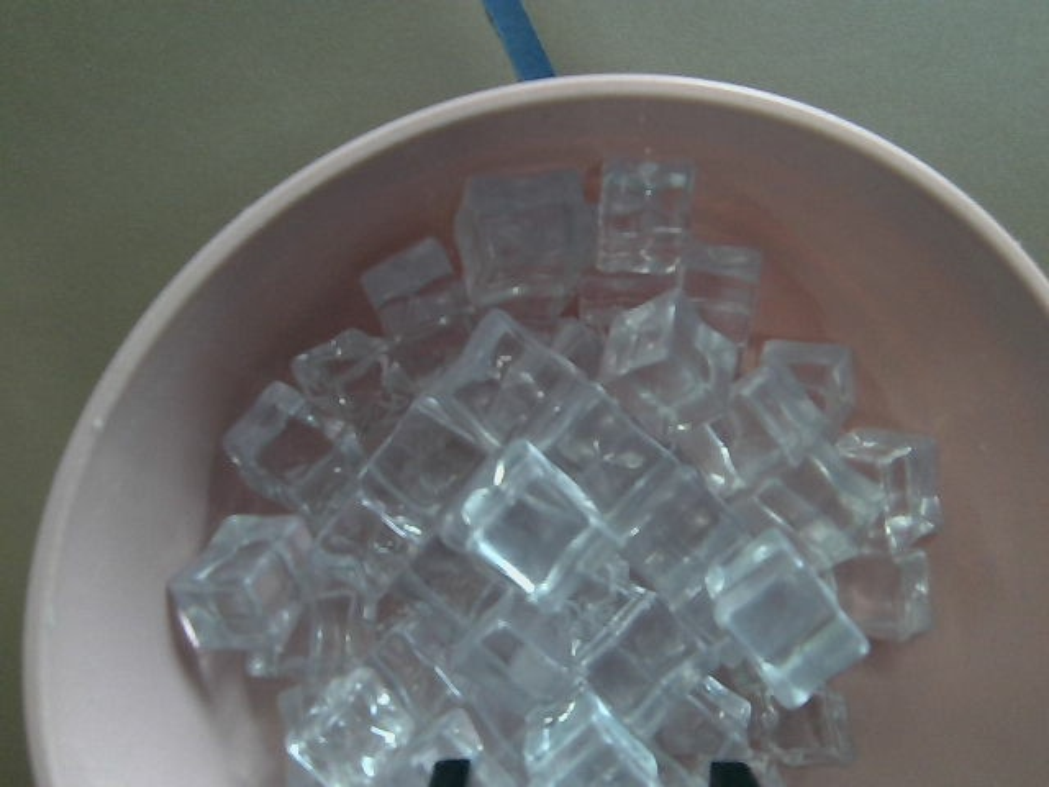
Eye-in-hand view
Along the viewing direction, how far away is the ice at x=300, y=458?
About 17.0 cm

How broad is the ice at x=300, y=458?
About 3.0 cm

